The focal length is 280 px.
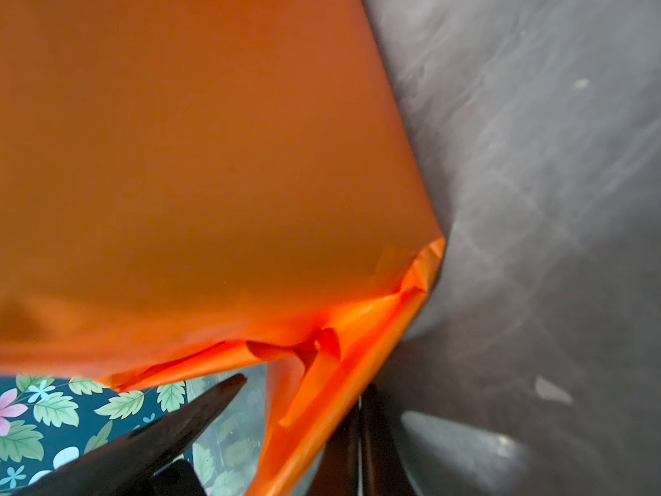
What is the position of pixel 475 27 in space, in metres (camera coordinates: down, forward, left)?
(-0.048, 0.059, -0.033)

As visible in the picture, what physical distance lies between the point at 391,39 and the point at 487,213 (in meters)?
0.058

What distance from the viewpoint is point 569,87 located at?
46 millimetres

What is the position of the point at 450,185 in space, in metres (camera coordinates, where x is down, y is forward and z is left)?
(-0.015, 0.068, -0.031)

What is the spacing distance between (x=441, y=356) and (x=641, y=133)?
0.061 meters

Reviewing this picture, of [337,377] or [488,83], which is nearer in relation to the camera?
[488,83]

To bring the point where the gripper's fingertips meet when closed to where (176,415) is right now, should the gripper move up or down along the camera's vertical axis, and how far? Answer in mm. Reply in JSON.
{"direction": "down", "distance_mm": 36}

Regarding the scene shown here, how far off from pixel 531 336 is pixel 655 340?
0.019 m

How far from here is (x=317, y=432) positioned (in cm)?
7.3

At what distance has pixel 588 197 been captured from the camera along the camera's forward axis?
45 millimetres

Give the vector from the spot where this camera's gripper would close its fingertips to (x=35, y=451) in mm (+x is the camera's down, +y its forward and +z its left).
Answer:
(273, 446, 505)

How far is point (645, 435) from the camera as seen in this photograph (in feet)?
0.136

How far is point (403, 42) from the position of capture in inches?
3.02

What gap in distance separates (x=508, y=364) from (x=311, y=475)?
6.2 cm

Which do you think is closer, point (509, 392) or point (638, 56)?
point (638, 56)

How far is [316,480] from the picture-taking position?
65 mm

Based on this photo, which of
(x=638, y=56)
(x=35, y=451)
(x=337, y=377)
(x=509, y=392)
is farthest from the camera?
(x=35, y=451)

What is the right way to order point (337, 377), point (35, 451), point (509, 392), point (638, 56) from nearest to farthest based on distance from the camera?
1. point (638, 56)
2. point (509, 392)
3. point (337, 377)
4. point (35, 451)

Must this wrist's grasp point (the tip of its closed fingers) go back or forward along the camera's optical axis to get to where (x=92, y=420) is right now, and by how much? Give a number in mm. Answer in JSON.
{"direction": "forward", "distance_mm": 485}

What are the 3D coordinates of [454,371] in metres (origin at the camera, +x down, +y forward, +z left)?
(0.031, 0.072, -0.033)

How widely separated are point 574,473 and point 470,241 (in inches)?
1.87

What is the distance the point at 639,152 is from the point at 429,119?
0.143ft

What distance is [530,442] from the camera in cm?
5.7

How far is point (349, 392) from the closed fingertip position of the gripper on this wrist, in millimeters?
25

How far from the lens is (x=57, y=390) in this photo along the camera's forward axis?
1.869ft

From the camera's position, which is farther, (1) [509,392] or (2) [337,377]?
(2) [337,377]

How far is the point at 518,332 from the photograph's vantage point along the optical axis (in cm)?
5.7
